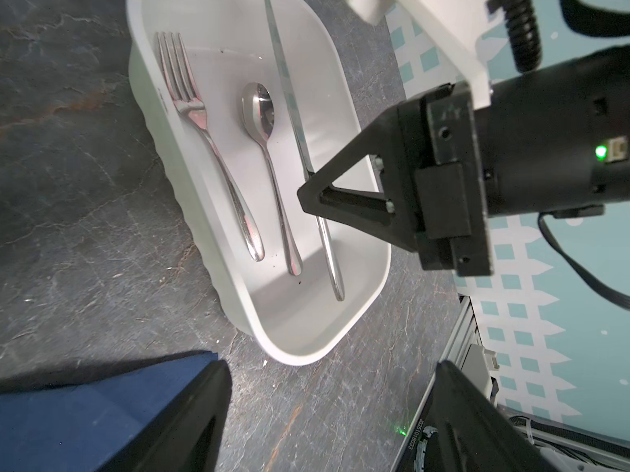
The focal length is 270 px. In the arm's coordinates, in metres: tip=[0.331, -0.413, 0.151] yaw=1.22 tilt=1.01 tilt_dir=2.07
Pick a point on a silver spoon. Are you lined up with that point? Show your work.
Silver spoon: pixel (257, 100)
Going straight down, the gripper lands at: (183, 334)
Gap right in the image: about 0.034 m
Gap up in the image: about 0.178 m
Image right, in the arm's axes = (cos(yaw), sin(yaw)) = (cos(1.22), sin(1.22)) = (0.344, 0.939)
Image up, in the arm's axes = (-sin(yaw), cos(yaw)) = (-0.939, 0.344)
Move = gap right * image right + gap up * image up = 0.034 * (0.344, 0.939) + 0.178 * (-0.939, 0.344) = (-0.155, 0.093) m
Target = tip + move = (0.331, -0.413) + (-0.155, 0.093) = (0.176, -0.320) m
Length of the move = sqrt((-0.155)^2 + 0.093^2) = 0.181 m
Lined up (within 0.02 m)? 0.181 >= 0.02, so no
